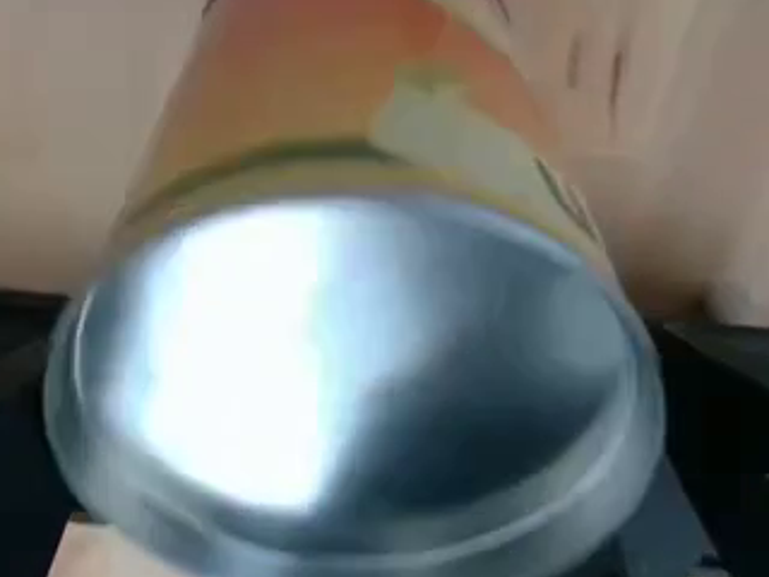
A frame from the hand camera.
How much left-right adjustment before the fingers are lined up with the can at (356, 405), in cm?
left 0.5
